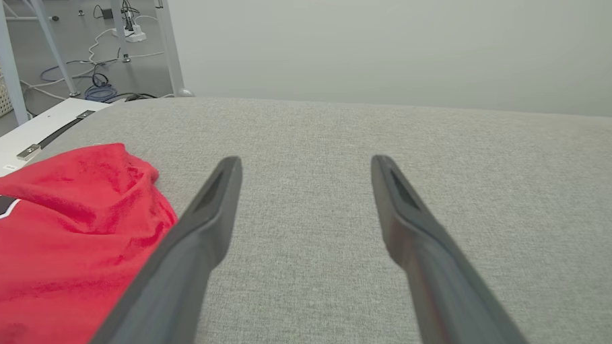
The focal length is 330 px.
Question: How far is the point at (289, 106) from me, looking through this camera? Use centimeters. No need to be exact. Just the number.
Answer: 46

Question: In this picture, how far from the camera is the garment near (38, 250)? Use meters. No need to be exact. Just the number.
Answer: 0.22

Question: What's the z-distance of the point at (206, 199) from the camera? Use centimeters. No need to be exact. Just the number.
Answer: 9

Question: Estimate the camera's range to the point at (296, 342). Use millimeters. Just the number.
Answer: 214

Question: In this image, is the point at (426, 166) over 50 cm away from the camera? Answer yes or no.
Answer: no

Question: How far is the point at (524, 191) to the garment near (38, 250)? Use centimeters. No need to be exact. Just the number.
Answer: 40

